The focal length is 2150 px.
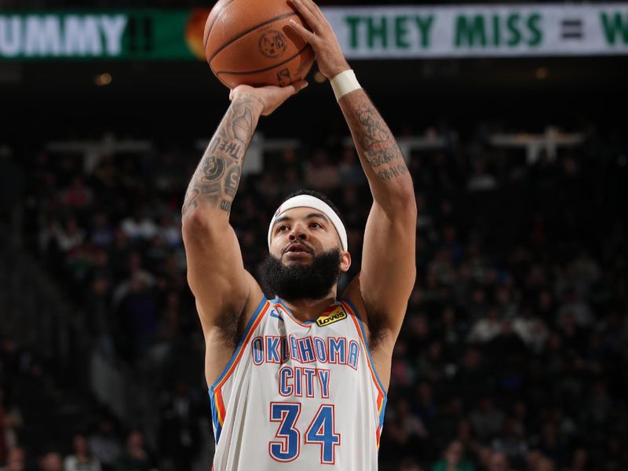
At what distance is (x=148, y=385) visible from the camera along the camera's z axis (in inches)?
894

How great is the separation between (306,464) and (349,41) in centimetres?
1826

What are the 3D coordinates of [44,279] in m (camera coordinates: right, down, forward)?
(-3.14, 0.52, 25.02)

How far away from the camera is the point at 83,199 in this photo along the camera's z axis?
27.3 m

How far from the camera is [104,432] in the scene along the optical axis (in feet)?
69.5

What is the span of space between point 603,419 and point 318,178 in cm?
650

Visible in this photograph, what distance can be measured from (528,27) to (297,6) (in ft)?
59.0

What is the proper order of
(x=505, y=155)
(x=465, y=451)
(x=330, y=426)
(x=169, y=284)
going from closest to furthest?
(x=330, y=426) → (x=465, y=451) → (x=169, y=284) → (x=505, y=155)

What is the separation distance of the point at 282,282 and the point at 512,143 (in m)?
27.8

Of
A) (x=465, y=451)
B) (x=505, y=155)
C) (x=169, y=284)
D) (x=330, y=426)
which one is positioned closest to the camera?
(x=330, y=426)

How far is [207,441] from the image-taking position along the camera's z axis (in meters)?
21.0

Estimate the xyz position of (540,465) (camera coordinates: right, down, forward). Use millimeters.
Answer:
(2167, 2204, 20547)

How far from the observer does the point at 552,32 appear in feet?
83.3

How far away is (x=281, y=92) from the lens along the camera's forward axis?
25.1 feet

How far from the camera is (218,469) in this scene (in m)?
7.02

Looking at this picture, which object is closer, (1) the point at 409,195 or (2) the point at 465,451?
(1) the point at 409,195

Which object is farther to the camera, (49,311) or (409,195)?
(49,311)

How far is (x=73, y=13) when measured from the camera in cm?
2489

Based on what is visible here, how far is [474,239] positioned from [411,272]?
20144 mm

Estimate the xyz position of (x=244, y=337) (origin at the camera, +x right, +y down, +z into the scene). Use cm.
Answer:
(-24, 35, 730)

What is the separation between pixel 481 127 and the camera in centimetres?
3341

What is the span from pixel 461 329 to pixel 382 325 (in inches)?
649
